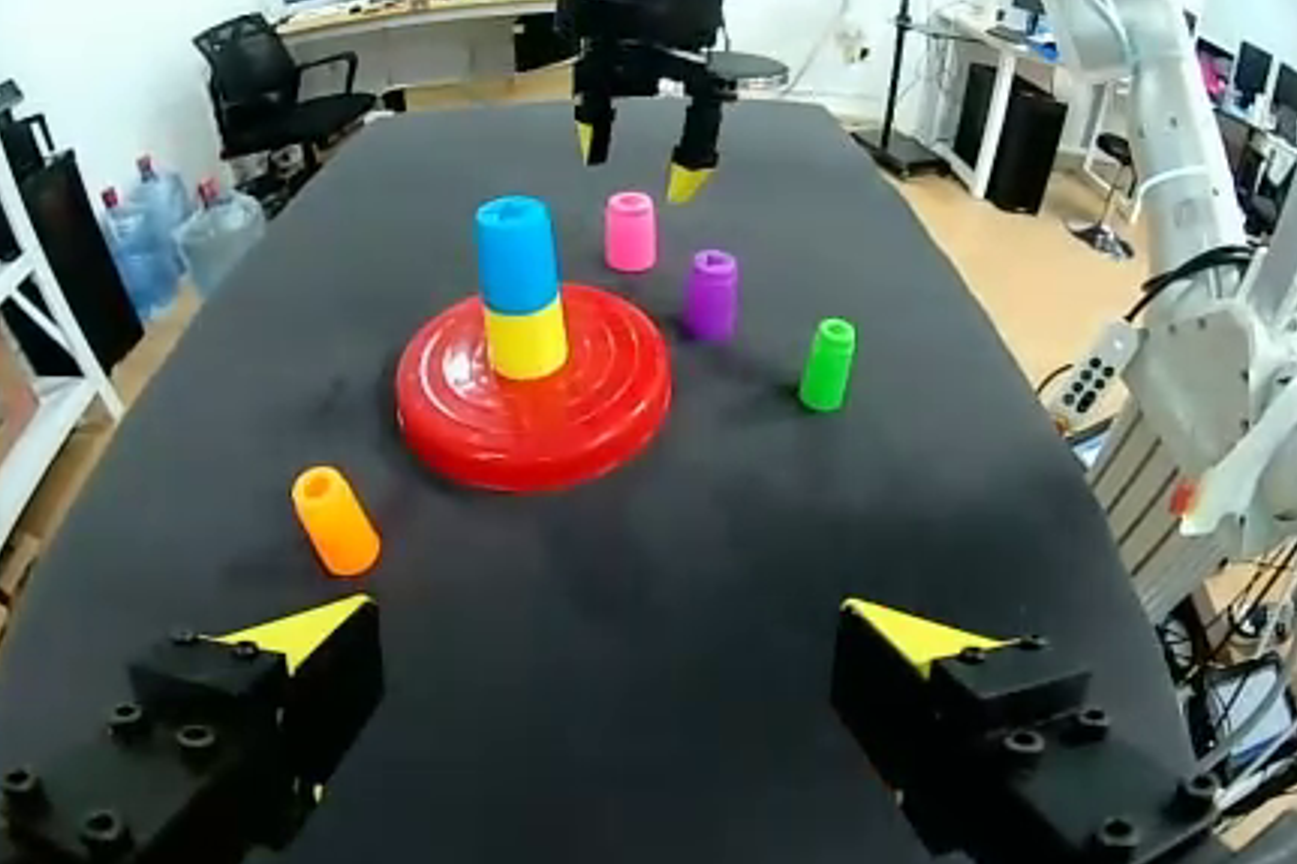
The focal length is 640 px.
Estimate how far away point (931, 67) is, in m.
2.757
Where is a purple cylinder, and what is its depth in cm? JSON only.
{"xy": [711, 275], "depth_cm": 40.7}
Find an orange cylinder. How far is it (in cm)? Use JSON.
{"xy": [338, 528], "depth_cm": 27.9}
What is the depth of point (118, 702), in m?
0.223
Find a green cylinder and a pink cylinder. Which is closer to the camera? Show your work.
Green cylinder: pixel (832, 350), depth: about 35.0 cm
Pink cylinder: pixel (630, 212), depth: about 47.9 cm
Comparison: 35.0 < 47.9
Answer: green cylinder
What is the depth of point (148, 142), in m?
1.911
